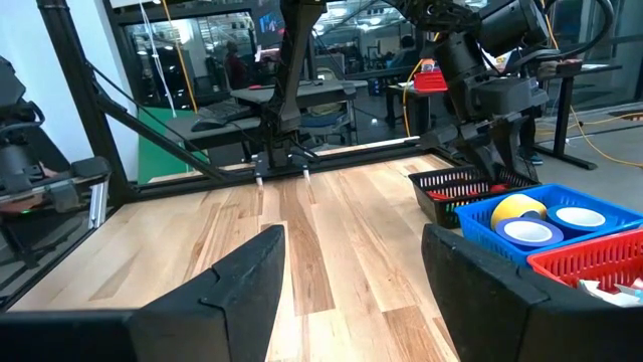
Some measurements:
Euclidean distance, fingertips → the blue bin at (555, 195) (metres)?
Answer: The Euclidean distance from the gripper fingertips to the blue bin is 0.419 metres.
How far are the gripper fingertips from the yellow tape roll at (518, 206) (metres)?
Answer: From the fingertips, the distance to the yellow tape roll at (518, 206) comes to 0.345 metres.
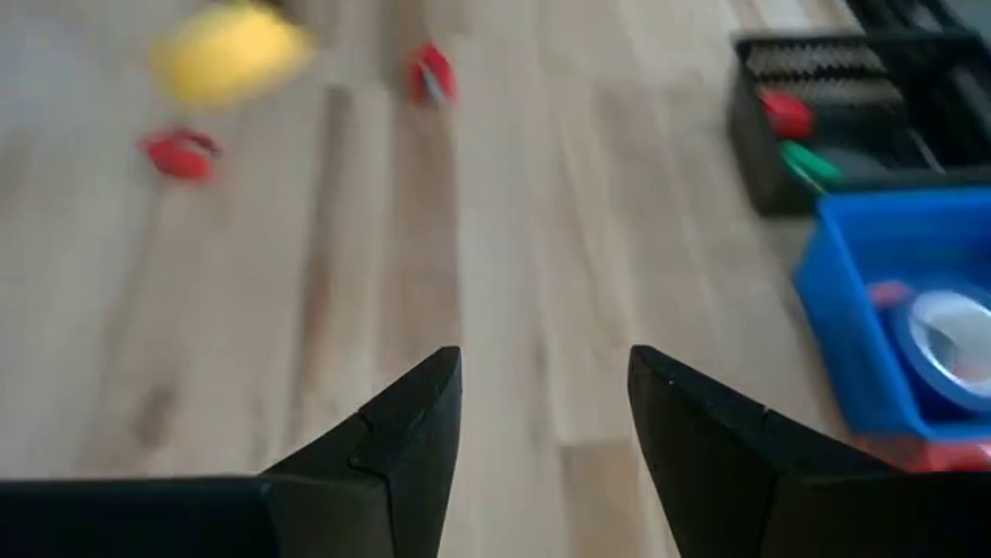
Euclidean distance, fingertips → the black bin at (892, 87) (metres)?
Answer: The Euclidean distance from the gripper fingertips to the black bin at (892, 87) is 0.361 metres.
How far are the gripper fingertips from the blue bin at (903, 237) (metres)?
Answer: From the fingertips, the distance to the blue bin at (903, 237) comes to 0.258 metres.
